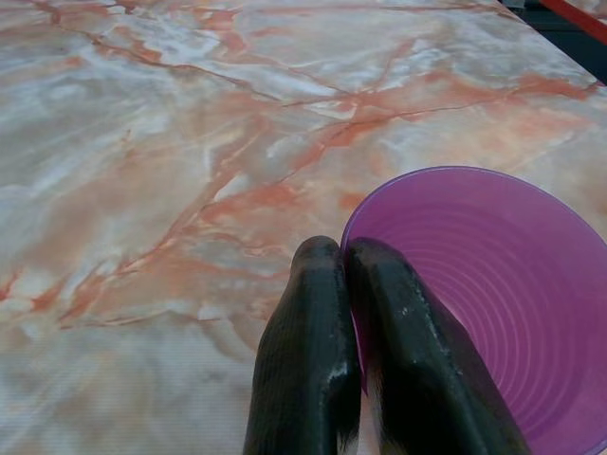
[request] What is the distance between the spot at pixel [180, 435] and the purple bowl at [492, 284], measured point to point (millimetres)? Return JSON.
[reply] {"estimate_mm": 124}
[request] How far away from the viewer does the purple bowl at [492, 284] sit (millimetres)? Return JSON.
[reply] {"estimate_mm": 138}
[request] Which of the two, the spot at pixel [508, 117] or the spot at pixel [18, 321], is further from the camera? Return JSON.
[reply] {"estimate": "spot at pixel [508, 117]"}
